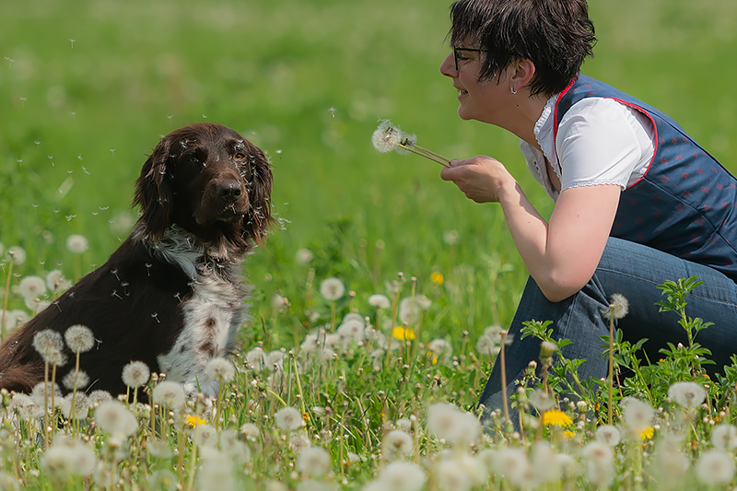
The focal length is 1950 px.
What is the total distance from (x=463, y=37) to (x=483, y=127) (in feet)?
45.8

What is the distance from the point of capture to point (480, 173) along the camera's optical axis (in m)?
5.93

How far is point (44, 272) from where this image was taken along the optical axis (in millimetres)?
9473

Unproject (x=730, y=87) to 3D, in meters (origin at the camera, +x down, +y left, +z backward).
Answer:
(-1.92, -4.41, -23.78)

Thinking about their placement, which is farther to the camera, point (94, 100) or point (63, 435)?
point (94, 100)

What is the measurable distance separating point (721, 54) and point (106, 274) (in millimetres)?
22132

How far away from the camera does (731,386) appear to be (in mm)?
5572

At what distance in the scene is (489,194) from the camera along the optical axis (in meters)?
6.03

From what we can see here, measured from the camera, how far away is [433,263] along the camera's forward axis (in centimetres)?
1025

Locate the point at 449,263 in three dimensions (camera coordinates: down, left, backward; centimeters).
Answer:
(9, -41, -1002)

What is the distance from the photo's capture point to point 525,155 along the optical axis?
6999 mm

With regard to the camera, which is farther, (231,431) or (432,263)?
(432,263)

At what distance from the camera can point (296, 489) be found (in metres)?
4.39

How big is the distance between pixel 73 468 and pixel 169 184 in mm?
3062

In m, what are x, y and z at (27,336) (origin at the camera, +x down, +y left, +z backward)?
(0.32, 1.19, -6.82)

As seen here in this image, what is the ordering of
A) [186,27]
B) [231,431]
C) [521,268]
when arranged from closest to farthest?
[231,431]
[521,268]
[186,27]

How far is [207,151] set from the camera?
692cm

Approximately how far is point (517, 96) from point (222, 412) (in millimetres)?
1424

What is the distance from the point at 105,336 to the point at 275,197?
21.4 ft

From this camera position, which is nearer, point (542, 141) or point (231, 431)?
point (231, 431)

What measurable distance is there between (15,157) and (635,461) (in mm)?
9632

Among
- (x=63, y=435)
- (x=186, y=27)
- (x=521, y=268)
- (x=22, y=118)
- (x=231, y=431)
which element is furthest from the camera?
(x=186, y=27)

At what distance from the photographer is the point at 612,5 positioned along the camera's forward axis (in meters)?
39.5
